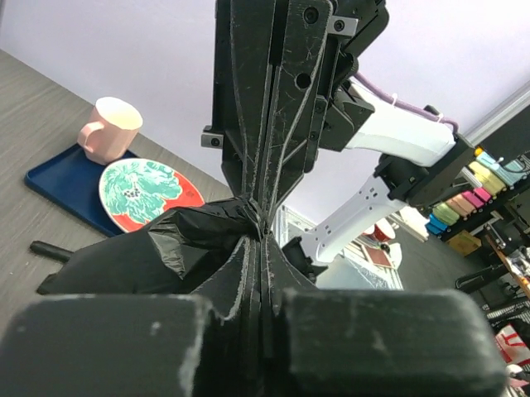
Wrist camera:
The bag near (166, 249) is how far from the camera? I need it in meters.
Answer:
0.153 meters from the camera.
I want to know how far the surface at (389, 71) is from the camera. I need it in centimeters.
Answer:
Maybe 70.9 centimeters.
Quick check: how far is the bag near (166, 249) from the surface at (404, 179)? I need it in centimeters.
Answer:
Around 42.9 centimeters, point to point.
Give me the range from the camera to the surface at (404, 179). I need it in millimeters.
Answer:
492 millimeters.
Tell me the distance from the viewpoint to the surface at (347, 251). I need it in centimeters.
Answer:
Maybe 102.3 centimeters.
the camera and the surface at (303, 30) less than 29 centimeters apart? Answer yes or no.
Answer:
Yes.
